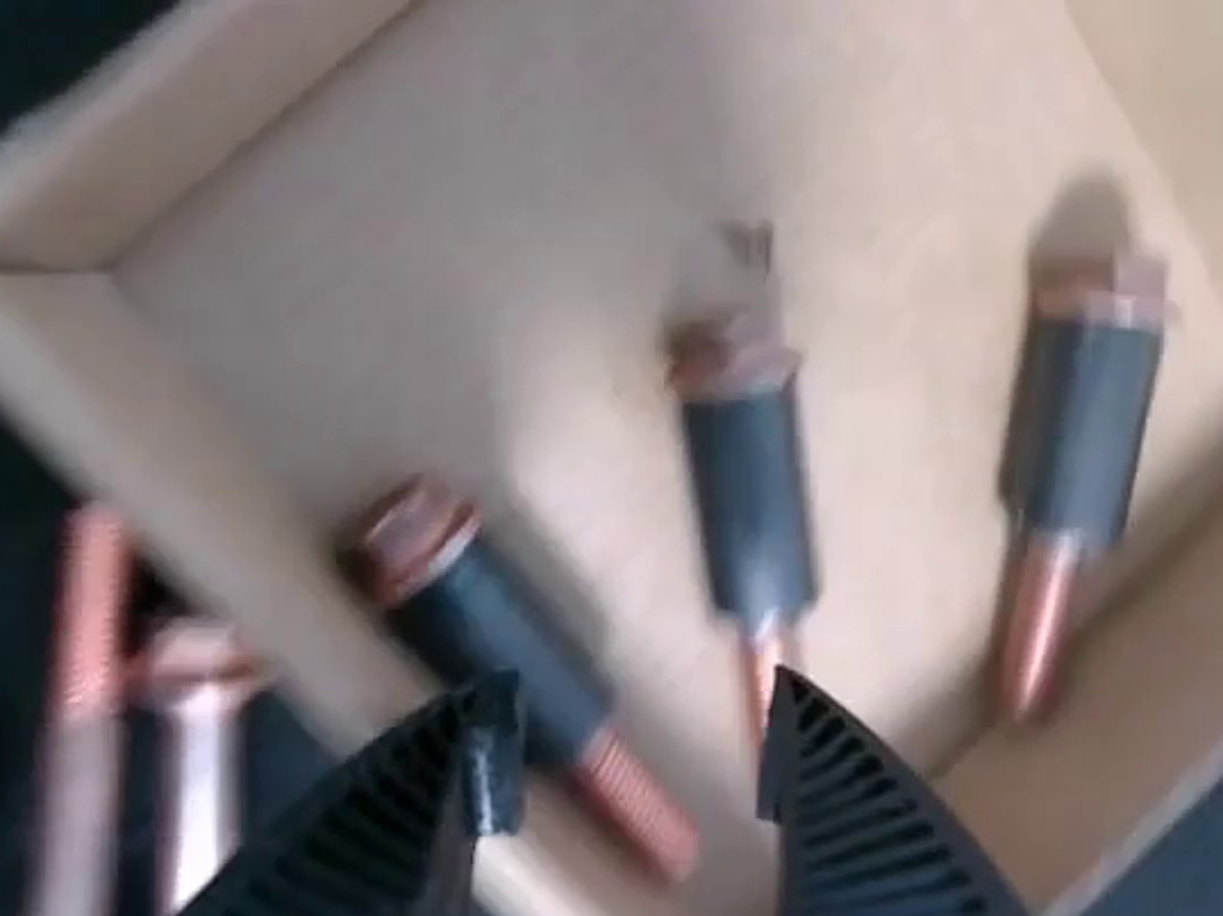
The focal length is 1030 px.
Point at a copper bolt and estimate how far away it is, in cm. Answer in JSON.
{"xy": [69, 903], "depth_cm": 15.6}
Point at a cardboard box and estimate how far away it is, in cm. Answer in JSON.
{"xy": [326, 248], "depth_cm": 15.3}
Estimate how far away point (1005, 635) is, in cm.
19.2
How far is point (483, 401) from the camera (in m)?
0.16
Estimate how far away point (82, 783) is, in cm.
15.4
